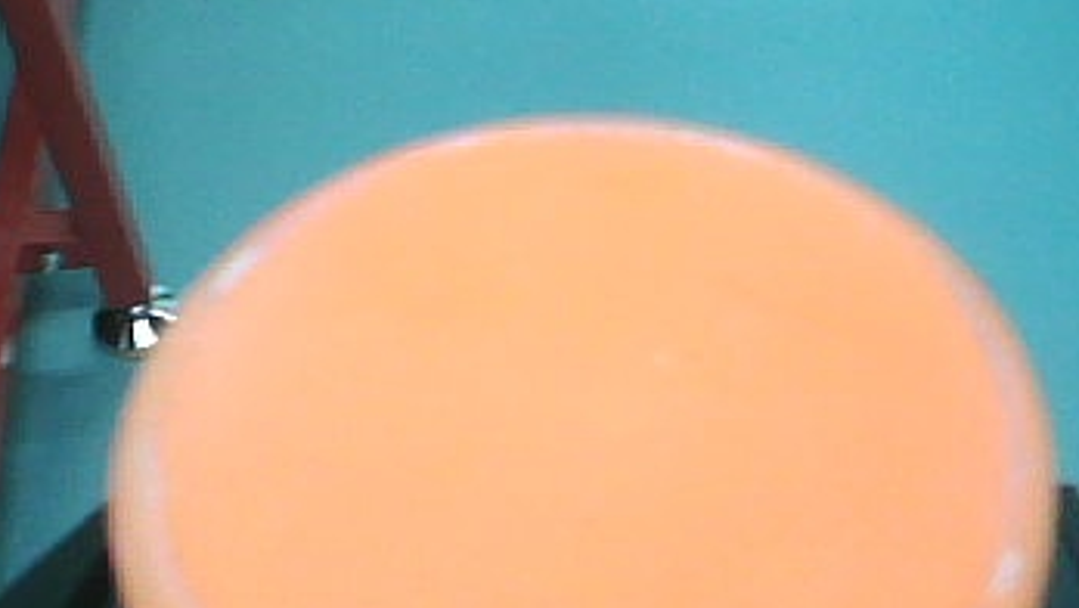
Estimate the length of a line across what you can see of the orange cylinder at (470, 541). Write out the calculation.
Actual size ≈ 5.3 cm
Edges: (110, 541), (1052, 541)
Size in the image = 1052 - 110 = 942 px
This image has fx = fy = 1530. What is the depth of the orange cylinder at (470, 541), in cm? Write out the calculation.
Distance from the camera = focal length * actual size / size in the image = 1530 * 5.3 / 942 = 8.6 cm
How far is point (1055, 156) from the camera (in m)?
1.521
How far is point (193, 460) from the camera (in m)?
0.090
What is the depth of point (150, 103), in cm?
156.1
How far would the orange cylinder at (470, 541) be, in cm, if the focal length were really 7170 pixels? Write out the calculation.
Distance from the camera = focal length * actual size / size in the image = 7170 * 5.3 / 942 = 40.3 cm
